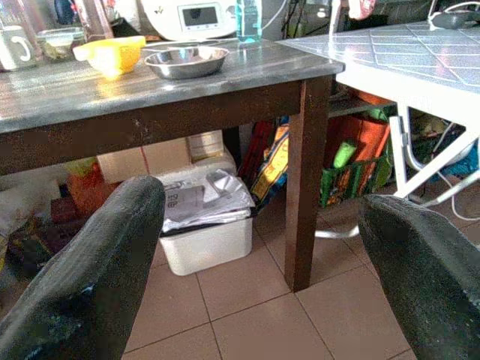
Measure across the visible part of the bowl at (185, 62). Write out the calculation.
Actual size ≈ 13.0 cm
Edges: (149, 66), (224, 59)
Apparent size = √((224 - 149)² + (66 - 59)²) = 75 px
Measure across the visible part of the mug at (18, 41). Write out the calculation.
Actual size ≈ 9.4 cm
Edges: (18, 25), (18, 68)
Apparent size = 68 - 25 = 43 px
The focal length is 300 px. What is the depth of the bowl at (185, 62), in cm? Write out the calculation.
Distance = focal length × actual size / apparent size = 300 × 13.0 / 75 = 52.0 cm
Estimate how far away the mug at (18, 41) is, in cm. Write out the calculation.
Distance = focal length × actual size / apparent size = 300 × 9.4 / 43 = 65.6 cm
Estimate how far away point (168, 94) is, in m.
0.48
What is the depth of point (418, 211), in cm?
7.9
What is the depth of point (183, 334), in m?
0.89
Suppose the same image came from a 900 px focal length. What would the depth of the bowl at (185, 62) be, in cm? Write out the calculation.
Distance = focal length × actual size / apparent size = 900 × 13.0 / 75 = 156.0 cm
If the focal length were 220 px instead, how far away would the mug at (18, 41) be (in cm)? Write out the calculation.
Distance = focal length × actual size / apparent size = 220 × 9.4 / 43 = 48.1 cm
